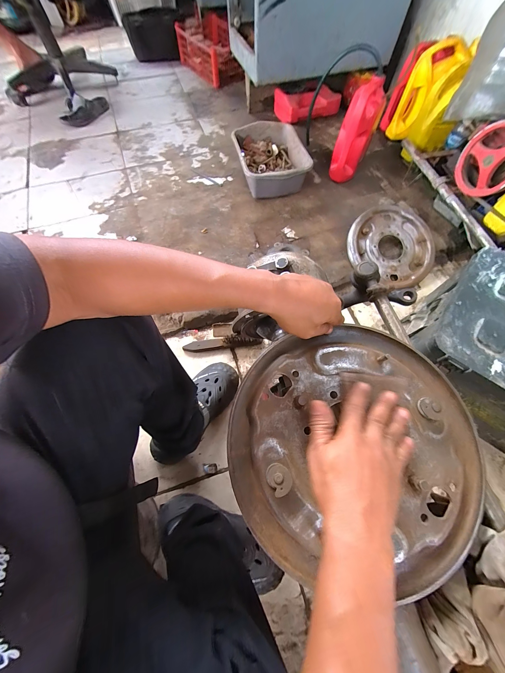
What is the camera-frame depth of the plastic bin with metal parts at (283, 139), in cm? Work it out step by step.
Edges: (261, 120), (286, 196)
Real span parallel to the image plane ≈ 32.6 cm
Span in pixels = √((286 − 261)² + (196 − 120)²) = 80 px
Focal length ≈ 240 px
Depth = focal length × real span / span in pixels = 240 × 32.6 / 80 = 97.8 cm
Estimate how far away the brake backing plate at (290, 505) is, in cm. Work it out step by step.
Edges: (398, 341), (398, 605)
Real span parallel to the image plane ≈ 33.1 cm
Span in pixels = 605 − 341 = 264 px
Depth = focal length × real span / span in pixels = 240 × 33.1 / 264 = 30.1 cm
